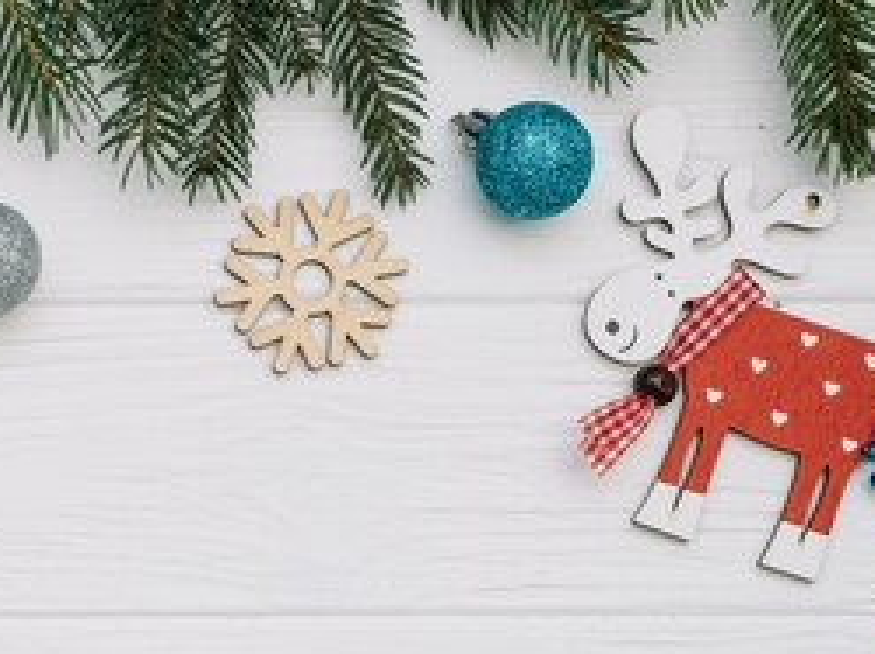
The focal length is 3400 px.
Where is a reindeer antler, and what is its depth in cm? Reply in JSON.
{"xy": [670, 187], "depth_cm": 88.2}
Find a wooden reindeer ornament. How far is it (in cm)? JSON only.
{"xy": [729, 351], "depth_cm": 88.1}
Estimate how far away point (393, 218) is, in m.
0.884
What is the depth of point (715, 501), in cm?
88.6
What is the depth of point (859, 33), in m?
0.862
